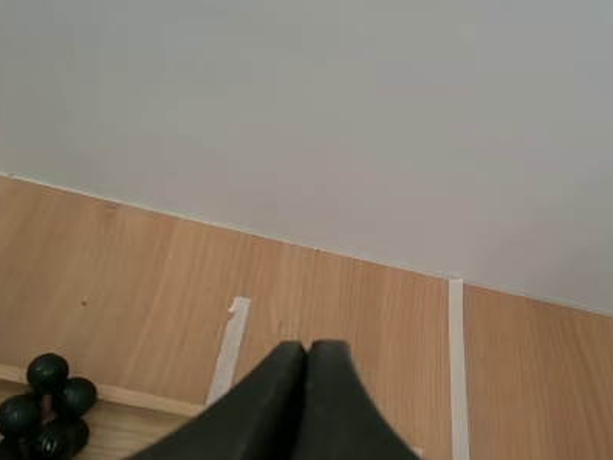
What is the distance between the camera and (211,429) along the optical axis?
3.16 inches

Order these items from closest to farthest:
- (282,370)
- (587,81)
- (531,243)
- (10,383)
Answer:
(282,370) → (587,81) → (10,383) → (531,243)

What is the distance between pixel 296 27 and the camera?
331 millimetres

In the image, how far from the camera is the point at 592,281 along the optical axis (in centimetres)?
46.2

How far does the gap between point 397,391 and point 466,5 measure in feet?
0.84

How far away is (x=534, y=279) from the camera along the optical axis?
472 millimetres

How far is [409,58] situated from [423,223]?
0.14 m

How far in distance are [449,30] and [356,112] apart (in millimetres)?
80

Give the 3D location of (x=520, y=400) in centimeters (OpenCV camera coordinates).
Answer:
(15.7, 12.5, 42.8)

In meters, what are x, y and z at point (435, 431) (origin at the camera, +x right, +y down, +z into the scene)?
(0.088, 0.136, 0.403)

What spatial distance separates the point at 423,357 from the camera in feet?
1.43

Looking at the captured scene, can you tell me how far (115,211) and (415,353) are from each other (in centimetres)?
24.7

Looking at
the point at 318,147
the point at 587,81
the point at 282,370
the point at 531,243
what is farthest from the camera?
the point at 531,243

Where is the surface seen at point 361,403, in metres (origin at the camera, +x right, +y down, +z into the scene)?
(0.008, 0.026, 0.091)

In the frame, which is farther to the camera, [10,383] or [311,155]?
[311,155]

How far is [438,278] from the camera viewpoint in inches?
19.11

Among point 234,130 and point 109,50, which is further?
point 234,130

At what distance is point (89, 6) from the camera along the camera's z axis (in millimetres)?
344

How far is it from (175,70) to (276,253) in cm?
16.3

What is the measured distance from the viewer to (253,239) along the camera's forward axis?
475mm

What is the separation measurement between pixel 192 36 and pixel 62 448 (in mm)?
228

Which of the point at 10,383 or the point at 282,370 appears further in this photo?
the point at 10,383

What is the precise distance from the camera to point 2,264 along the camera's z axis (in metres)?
0.42
